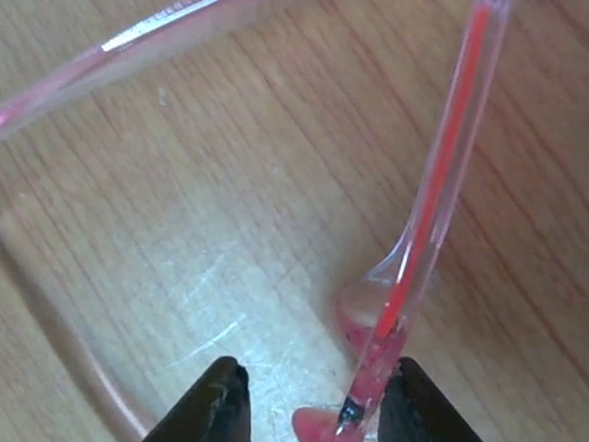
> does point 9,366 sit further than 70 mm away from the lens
Yes
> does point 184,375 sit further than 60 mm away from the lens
Yes
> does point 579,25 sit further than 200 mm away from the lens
No
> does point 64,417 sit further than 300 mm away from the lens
No
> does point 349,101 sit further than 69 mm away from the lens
Yes
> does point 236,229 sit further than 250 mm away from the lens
No
